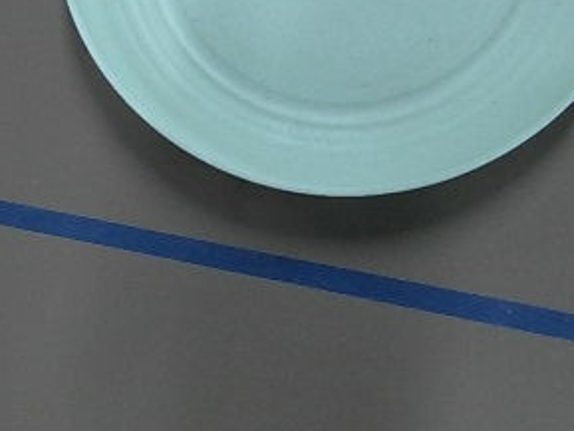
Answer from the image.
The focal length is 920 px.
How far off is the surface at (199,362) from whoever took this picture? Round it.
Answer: 15 in.
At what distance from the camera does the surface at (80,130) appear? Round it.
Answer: 15 in.
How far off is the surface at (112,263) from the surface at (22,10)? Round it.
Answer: 5 in.
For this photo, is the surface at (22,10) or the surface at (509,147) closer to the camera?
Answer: The surface at (509,147).
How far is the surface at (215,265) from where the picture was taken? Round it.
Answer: 15 in.
